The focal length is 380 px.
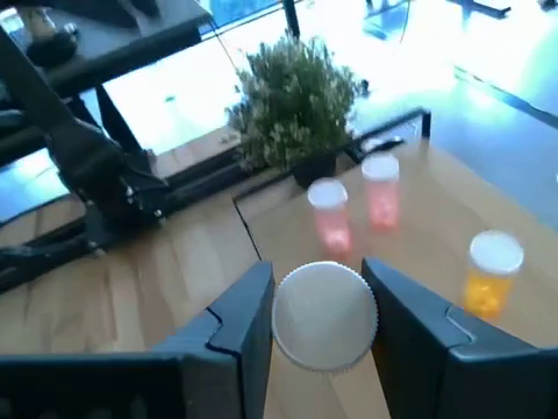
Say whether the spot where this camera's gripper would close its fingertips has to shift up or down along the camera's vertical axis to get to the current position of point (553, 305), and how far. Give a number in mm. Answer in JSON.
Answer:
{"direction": "down", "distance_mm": 44}

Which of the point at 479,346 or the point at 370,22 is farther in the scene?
the point at 370,22

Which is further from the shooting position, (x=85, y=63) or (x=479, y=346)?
(x=85, y=63)

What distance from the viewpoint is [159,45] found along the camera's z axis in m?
0.822

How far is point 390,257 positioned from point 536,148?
5.692 ft

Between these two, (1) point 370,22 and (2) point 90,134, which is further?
(1) point 370,22

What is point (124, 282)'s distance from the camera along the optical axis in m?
0.540

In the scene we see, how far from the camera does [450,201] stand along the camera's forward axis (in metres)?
0.316

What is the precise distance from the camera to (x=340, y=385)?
9.28 inches

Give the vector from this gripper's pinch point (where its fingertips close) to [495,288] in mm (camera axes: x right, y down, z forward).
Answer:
(112, 26, 103)

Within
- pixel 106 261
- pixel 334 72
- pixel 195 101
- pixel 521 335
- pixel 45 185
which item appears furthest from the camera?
pixel 195 101

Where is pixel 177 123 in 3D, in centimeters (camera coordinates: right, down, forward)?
(-66.4, -55.8, 247.1)

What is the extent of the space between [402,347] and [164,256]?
20.47 inches

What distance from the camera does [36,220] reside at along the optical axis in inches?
27.34

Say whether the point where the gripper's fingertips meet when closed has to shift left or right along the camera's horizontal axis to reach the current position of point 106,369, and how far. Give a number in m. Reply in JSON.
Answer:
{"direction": "left", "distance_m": 0.028}

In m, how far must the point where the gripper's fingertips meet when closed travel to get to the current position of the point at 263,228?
0.236

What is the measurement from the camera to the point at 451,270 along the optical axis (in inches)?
10.75

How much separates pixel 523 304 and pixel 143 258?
483 millimetres

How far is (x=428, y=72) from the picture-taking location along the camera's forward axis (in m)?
2.255

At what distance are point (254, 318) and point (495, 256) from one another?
180 mm

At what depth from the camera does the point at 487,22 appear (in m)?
2.488

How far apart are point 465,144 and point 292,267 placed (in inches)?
68.07

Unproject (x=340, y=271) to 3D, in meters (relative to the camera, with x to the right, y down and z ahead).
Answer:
(0.015, 0.015, 0.090)

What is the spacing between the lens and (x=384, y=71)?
2.355 meters

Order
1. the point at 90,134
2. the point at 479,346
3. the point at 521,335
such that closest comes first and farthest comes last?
the point at 479,346
the point at 521,335
the point at 90,134

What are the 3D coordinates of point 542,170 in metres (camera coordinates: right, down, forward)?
(1.101, -0.163, 1.545)

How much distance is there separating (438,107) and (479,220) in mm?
1926
